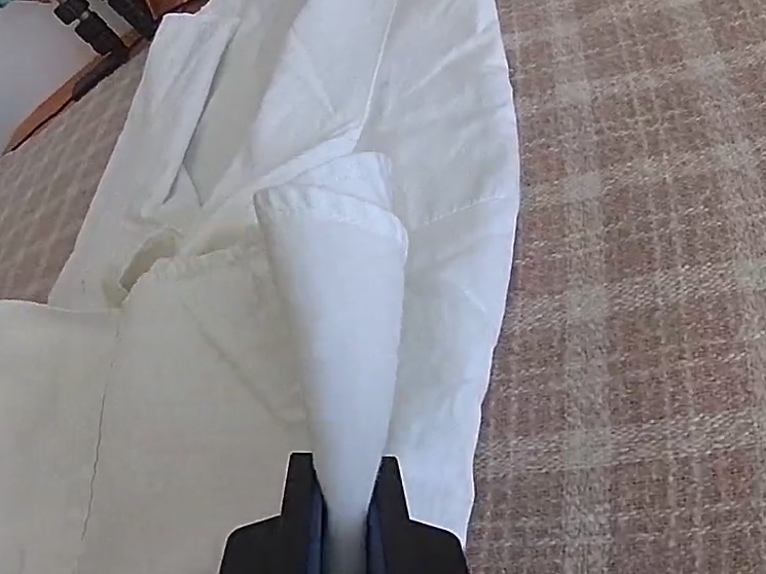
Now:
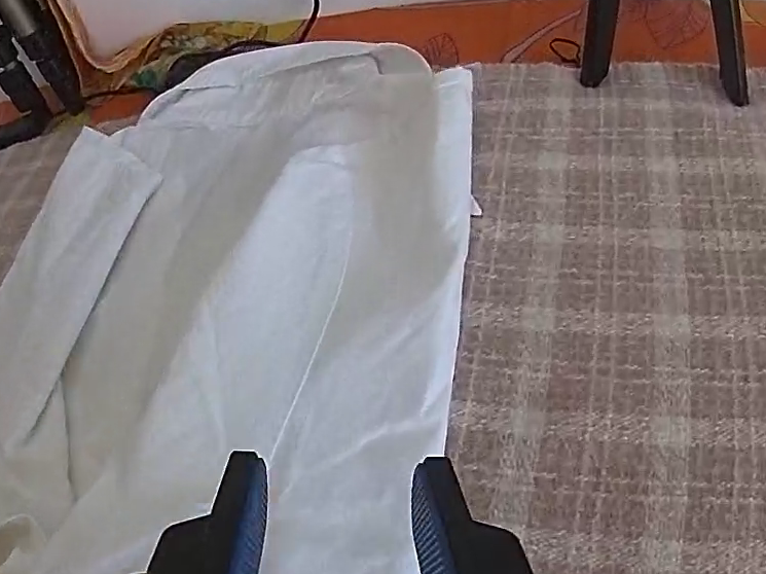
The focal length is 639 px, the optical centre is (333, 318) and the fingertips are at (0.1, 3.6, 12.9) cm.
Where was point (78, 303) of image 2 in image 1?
[189, 108]
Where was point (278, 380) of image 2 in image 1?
[363, 57]
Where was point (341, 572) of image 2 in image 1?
[446, 144]
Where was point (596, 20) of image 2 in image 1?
out of view
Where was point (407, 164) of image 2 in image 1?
out of view
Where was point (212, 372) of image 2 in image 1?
[310, 71]
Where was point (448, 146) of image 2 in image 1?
out of view
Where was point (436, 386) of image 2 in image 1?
[485, 17]
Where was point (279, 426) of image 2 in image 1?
[370, 80]
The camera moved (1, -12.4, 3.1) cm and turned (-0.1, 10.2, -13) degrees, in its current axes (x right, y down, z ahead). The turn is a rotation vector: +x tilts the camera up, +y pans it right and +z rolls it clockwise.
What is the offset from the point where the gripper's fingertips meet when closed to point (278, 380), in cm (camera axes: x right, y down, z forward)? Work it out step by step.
In image 1: (363, 57)
Lens distortion: large, but it has little effect on this depth
With the camera's turn undone = (363, 57) rotated by (0.1, -10.2, 13) degrees = (308, 56)
Disparity in y = 56 − 380 = -324 px
Pixels from centre = 56 − 318 = -262 px
Depth = (focal length × move down − pixels from centre × move ahead) ÷ disparity = (639 × (-12.4) − (-262) × 3.1) ÷ (-324) = (-7923.6 − (-812.2)) ÷ (-324) = -7111.4 ÷ (-324) = 21.9 cm
Right of the camera = (x − centre x) × depth ÷ focal length = (278 − 333) × 21.9 ÷ 639 = -1.9 cm
Down from the camera = (y − centre y) × depth ÷ focal length = (380 − 318) × 21.9 ÷ 639 = 2.1 cm
From the fingertips = (right, down, depth) − fingertips = (-1.9, 2.1, 21.9) − (0.1, 3.6, 12.9) = (-2.0, -1.5, 9.0) cm
Between the fingers? no
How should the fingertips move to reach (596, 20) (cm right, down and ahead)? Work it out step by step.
In image 1: out of view, so can't triangulate
Estimated depth ≈ 24.4 cm
Right of the camera ≈ 11.7 cm
Down from the camera ≈ -13.3 cm
From the fingertips = (right, down, depth) − fingertips = (11.7, -13.3, 24.4) − (0.1, 3.6, 12.9) = (11.6, -16.9, 11.5) cm
Between the fingers? no
